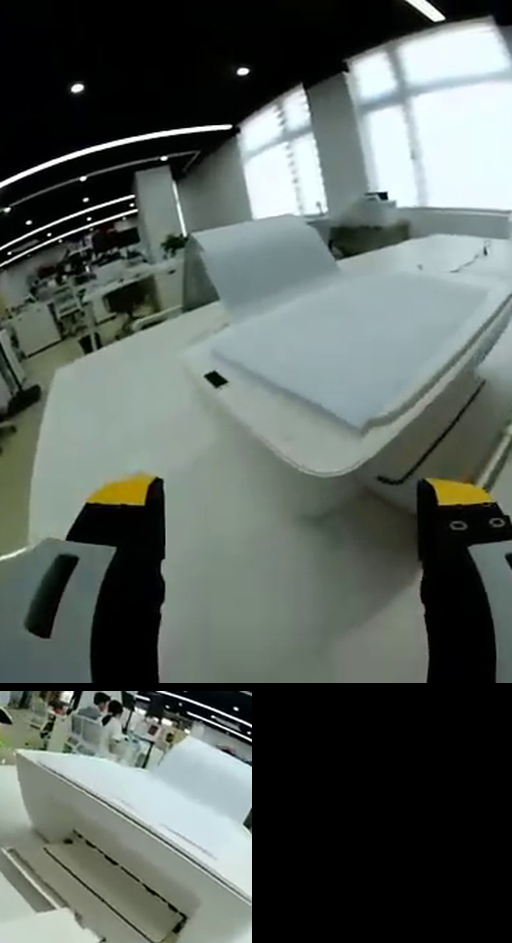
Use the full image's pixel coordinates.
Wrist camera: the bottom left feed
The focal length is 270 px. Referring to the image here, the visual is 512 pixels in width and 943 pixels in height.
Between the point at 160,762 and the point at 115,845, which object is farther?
the point at 160,762

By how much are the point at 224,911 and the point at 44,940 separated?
7.12 inches

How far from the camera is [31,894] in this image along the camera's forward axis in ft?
1.103

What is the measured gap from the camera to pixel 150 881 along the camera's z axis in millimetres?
388

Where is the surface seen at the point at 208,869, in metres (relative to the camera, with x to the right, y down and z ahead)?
(0.084, 0.051, 0.260)

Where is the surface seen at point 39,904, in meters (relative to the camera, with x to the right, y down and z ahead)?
(-0.109, 0.114, 0.325)

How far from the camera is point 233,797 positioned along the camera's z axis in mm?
541

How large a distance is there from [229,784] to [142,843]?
0.344 m

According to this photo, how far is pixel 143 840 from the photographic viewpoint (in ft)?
0.968

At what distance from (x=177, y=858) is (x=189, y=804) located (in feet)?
0.750

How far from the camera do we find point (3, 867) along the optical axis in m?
0.360

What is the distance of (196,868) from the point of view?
0.263 m

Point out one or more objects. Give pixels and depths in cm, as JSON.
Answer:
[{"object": "printer", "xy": [137, 837], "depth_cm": 30.0}]

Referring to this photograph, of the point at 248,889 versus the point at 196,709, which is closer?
the point at 248,889

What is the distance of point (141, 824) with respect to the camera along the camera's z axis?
298 mm

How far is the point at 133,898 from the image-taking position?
15.08 inches

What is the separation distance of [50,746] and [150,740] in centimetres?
160.6

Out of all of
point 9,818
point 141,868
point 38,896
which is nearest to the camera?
point 38,896
